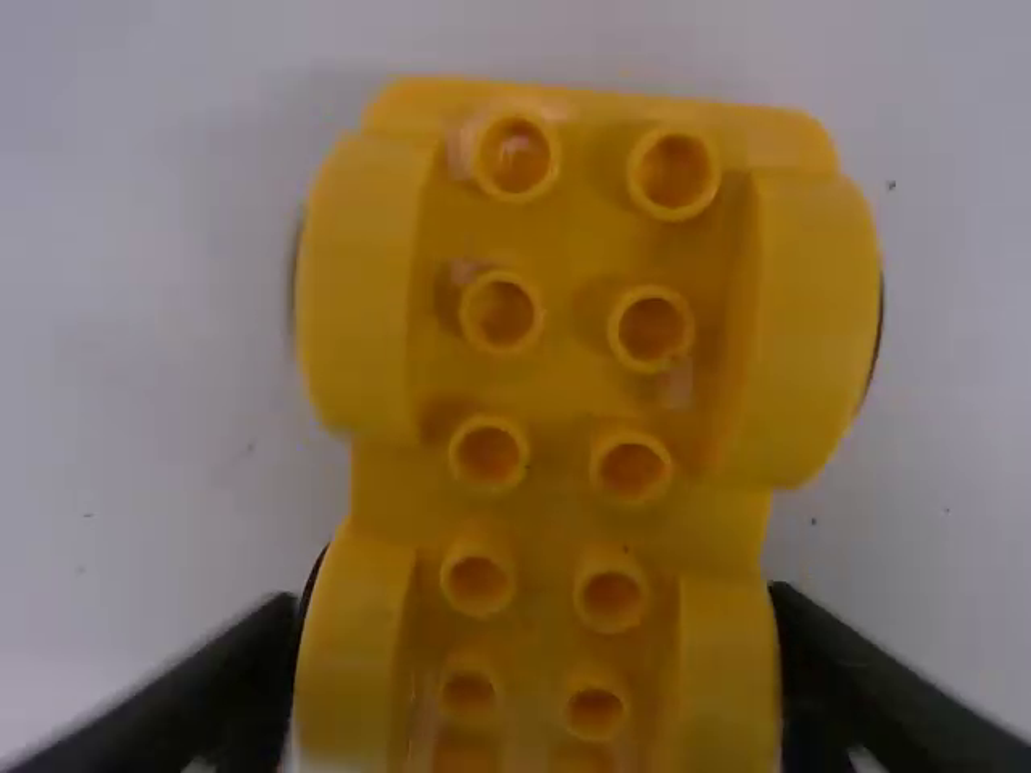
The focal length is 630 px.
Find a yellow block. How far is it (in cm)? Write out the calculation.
Pixel: (588, 306)
Edges: (327, 425), (846, 425)
Span in pixels = 846 - 327 = 519 px
Physical span ≈ 5.5 cm
Distance from the camera = focal length × physical span / span in pixels = 630 × 5.5 / 519 = 6.7 cm
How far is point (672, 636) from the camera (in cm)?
7.3
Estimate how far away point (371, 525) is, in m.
0.078
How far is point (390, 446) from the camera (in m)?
0.075
